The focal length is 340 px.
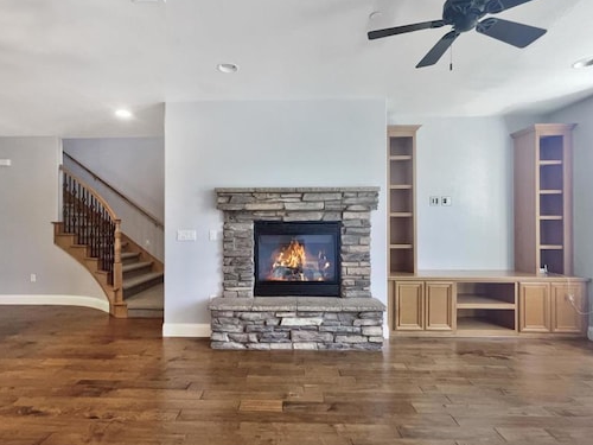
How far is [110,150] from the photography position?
21.8 feet

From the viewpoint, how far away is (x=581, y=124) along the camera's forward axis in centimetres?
408

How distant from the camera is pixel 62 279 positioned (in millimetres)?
5285

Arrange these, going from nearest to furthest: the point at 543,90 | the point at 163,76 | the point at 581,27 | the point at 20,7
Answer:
the point at 20,7 < the point at 581,27 < the point at 163,76 < the point at 543,90

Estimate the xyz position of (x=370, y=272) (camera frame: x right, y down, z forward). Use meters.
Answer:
(0.82, 0.55, 3.85)

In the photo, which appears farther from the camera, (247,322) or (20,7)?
(247,322)

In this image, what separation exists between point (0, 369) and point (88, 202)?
10.5ft

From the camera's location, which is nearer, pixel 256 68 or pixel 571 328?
pixel 256 68

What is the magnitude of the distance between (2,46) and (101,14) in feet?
3.51

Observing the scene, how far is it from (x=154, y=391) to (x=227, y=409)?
67 centimetres

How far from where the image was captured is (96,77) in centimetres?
315

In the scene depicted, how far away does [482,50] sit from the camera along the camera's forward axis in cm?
282

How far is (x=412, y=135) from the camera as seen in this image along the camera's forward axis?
4.17 meters

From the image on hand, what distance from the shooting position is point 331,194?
3.74m

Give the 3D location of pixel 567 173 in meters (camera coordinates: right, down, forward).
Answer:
(3.22, -0.59, 4.18)

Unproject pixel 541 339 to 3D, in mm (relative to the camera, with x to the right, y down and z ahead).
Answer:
(2751, 1319, 3983)

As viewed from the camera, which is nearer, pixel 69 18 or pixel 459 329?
pixel 69 18

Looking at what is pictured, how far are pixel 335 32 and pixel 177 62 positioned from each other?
4.57 ft

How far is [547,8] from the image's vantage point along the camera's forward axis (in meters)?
2.32

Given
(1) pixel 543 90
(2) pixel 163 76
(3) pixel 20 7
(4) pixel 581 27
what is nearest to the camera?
(3) pixel 20 7

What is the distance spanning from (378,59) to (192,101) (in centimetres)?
209

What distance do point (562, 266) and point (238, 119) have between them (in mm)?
4273

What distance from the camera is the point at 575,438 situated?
220 cm
